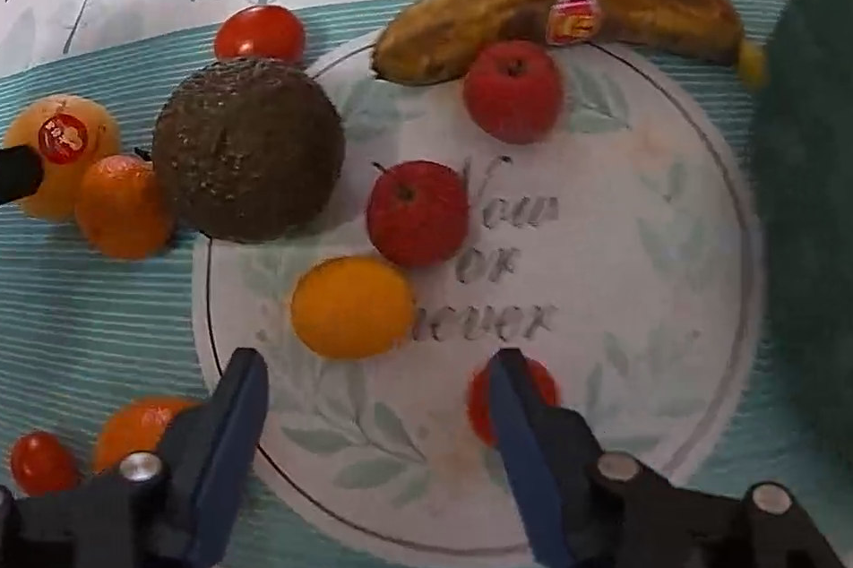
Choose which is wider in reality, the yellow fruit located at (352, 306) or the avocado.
The avocado.
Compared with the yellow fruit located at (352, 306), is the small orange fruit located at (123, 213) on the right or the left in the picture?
Left.
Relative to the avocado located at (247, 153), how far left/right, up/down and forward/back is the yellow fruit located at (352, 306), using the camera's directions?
Right 2.9 cm, down 4.4 cm, forward 0.9 cm.
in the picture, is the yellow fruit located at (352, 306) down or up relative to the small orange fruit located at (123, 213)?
Down.
